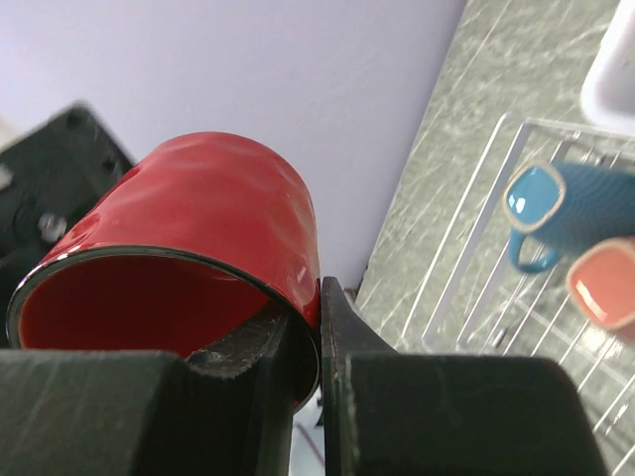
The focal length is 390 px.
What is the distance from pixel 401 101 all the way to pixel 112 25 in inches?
19.83

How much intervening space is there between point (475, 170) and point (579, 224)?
308mm

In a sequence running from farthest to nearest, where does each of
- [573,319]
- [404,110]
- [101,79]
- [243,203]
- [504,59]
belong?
[404,110], [101,79], [504,59], [573,319], [243,203]

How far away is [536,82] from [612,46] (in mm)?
204

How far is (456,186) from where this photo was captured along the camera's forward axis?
0.608 meters

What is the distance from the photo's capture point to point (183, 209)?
0.104m

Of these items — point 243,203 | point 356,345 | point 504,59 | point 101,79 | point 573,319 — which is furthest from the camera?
point 101,79

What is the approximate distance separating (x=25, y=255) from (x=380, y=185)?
2.169 feet

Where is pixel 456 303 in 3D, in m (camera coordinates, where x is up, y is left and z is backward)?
(-0.098, -0.190, -0.562)

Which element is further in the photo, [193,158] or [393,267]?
[393,267]

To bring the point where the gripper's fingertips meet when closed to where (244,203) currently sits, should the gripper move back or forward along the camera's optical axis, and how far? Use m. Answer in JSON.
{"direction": "back", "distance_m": 0.034}

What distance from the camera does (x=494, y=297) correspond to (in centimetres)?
50.2

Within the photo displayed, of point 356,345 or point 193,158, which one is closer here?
point 356,345

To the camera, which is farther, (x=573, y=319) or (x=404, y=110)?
(x=404, y=110)

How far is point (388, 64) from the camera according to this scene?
0.722 meters

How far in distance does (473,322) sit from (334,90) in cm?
46.6

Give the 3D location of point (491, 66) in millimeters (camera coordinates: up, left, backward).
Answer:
(256, -252, -585)

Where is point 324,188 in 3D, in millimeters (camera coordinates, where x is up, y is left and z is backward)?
(94, 1, -785)

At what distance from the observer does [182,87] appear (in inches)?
25.30

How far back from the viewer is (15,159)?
0.229 meters

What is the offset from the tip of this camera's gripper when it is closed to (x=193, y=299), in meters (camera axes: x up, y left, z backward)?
(-0.008, 0.049, -0.011)

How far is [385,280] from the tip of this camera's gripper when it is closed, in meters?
0.618

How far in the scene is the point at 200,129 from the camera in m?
0.676

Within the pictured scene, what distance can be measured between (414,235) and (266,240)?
608 mm

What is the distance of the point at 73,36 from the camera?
0.573 meters

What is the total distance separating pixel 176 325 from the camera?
154 mm

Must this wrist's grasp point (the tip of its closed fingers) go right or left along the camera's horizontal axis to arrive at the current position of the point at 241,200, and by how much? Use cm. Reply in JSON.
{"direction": "left", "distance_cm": 1.9}
